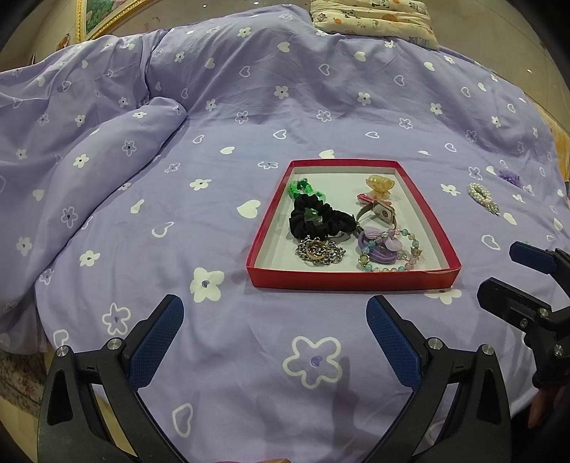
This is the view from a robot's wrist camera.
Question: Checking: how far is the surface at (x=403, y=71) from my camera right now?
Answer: 45.0 centimetres

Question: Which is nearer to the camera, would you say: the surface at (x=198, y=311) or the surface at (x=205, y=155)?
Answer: the surface at (x=198, y=311)

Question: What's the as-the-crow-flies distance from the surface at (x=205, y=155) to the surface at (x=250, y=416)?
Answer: 53.7 centimetres

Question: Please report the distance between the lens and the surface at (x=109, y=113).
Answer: 51.9 centimetres

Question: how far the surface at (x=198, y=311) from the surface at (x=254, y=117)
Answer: 55.4 centimetres

